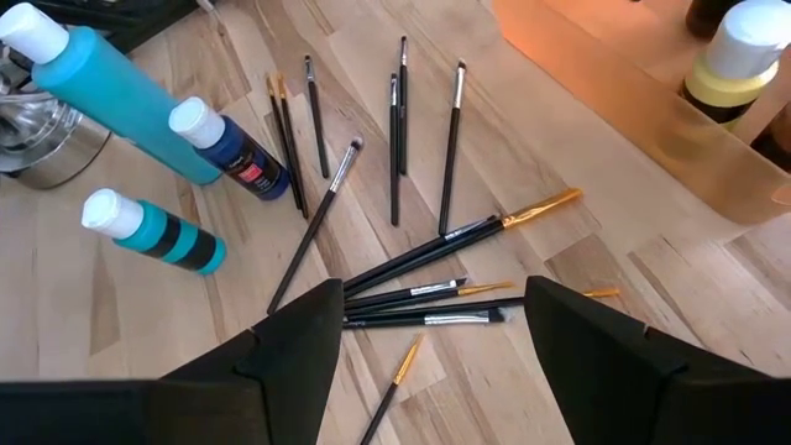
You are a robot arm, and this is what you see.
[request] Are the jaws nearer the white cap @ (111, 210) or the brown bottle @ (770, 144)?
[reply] brown bottle
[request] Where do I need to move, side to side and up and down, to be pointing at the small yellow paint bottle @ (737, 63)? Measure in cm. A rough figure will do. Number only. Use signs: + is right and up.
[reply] [14, 6]
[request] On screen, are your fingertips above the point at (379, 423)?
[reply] yes
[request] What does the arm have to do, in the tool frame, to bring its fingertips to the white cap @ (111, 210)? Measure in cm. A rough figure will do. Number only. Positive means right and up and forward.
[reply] [-19, -2, 13]
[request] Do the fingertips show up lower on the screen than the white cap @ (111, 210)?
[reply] yes
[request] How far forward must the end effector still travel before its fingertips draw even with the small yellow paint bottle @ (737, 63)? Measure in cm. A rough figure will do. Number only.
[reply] 10
